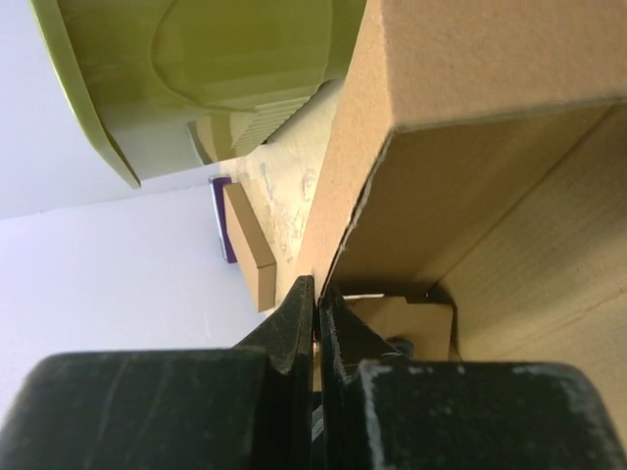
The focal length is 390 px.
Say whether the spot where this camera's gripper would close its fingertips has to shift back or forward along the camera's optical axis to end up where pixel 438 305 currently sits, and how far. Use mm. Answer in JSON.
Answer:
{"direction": "forward", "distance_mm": 62}

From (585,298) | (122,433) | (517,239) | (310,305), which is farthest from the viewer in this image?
(517,239)

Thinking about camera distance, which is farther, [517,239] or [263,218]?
[263,218]

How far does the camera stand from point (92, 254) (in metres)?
0.816

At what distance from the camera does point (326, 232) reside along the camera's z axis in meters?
0.120

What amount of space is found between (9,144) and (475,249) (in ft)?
2.570

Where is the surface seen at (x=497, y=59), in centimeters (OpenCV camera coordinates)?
(3.1, -3.2, 6.7)

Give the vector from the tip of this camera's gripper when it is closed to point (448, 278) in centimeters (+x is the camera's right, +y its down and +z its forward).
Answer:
(7.2, 0.3, 6.6)

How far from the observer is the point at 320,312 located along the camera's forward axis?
110mm

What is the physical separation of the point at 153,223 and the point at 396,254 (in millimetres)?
816

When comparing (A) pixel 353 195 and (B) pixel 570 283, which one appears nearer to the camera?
(A) pixel 353 195

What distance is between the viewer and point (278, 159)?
464mm

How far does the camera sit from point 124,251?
83.5cm

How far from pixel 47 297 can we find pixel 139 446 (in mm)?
910

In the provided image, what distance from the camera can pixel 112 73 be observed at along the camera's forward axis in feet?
0.597

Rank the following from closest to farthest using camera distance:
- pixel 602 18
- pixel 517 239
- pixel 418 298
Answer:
pixel 602 18 < pixel 517 239 < pixel 418 298

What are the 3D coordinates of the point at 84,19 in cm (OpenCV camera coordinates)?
(-10.2, -9.5, 16.4)

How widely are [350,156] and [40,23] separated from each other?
6.04 inches

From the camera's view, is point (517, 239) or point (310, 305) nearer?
point (310, 305)

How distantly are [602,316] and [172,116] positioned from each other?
23.3 centimetres

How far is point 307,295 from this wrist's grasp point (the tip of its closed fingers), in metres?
0.027

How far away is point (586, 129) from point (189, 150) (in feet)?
0.916

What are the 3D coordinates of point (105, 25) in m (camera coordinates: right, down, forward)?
(-0.096, -0.096, 0.169)

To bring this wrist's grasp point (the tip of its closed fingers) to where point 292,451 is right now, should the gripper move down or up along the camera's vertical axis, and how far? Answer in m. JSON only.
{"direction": "down", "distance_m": 0.017}

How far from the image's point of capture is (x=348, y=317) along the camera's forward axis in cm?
10.2

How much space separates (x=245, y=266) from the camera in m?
0.688

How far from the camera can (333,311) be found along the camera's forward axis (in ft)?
0.350
